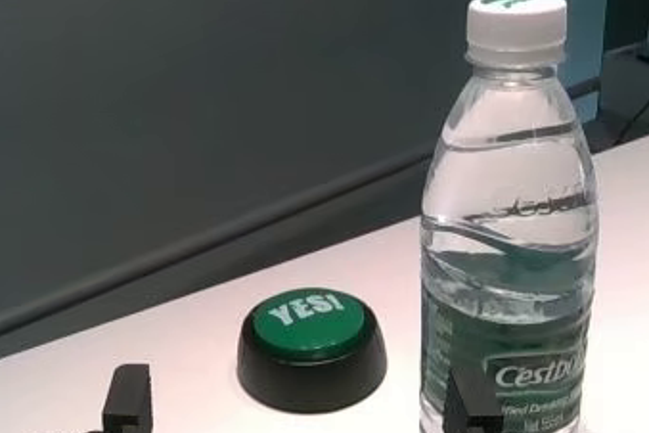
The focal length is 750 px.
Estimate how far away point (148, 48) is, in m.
0.840
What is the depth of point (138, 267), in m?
0.880
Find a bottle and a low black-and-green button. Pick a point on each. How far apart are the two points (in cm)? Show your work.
Bottle: at (510, 198), depth ≈ 24.8 cm
Low black-and-green button: at (311, 357), depth ≈ 39.5 cm
Gap across the image ≈ 10.3 cm
Depth gap = 39.5 − 24.8 = 14.7 cm
Distance = √(gap across the image² + depth gap²) = √(10.3² + 14.7²) = 17.9 cm
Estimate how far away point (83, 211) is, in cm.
84.7
